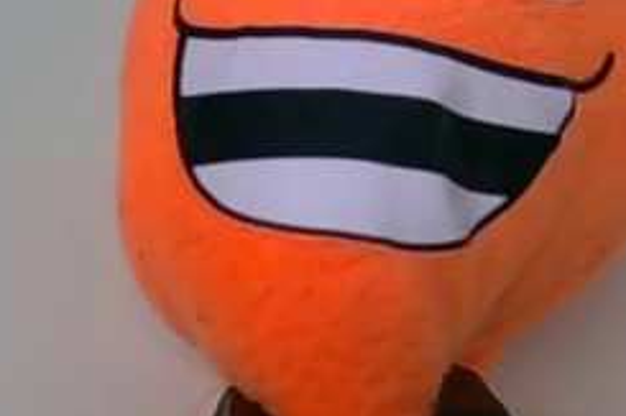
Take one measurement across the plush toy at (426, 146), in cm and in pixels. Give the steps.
True size ≈ 5.4 cm
Edges: (136, 3), (621, 243)
Size in pixels = √((621 - 136)² + (243 - 3)²) = 541 px
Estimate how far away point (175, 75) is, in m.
0.10
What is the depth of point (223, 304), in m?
0.08
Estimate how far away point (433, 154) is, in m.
0.08
